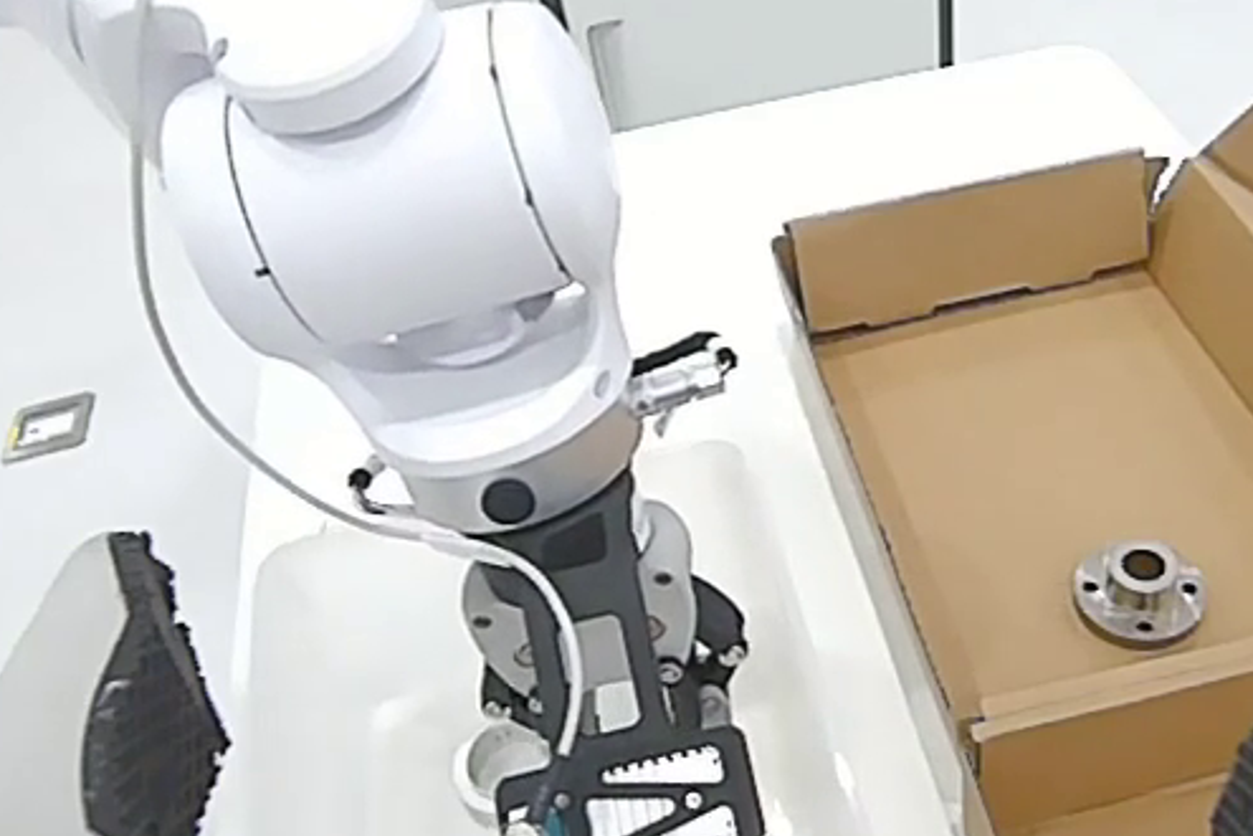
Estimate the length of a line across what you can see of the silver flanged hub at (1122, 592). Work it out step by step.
Real size ~ 5.6 cm
Opposite edges: (1074, 592), (1203, 592)
Size in the image = 1203 - 1074 = 129 px
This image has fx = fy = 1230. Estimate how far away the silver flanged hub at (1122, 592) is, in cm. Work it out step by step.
Depth = focal length * real size / size in the image = 1230 * 5.6 / 129 = 53.4 cm
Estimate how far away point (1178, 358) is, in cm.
64.3
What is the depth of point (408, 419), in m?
0.338
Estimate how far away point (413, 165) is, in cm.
28.6
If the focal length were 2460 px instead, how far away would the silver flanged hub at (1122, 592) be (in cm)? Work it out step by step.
Depth = focal length * real size / size in the image = 2460 * 5.6 / 129 = 106.8 cm
